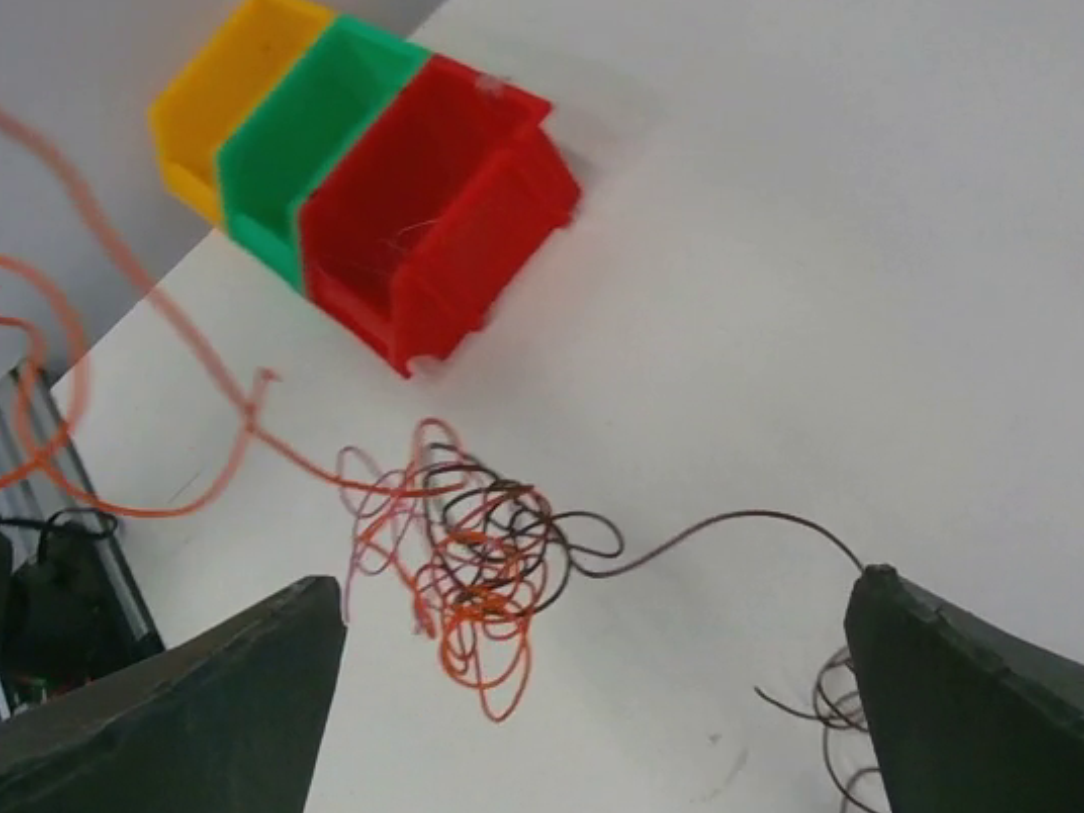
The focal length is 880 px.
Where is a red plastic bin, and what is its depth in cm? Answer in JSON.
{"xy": [413, 265], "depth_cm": 49.6}
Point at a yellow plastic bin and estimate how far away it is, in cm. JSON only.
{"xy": [193, 116], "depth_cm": 70.1}
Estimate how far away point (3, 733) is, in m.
0.084
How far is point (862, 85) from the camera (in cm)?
52.6
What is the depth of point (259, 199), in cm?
65.8
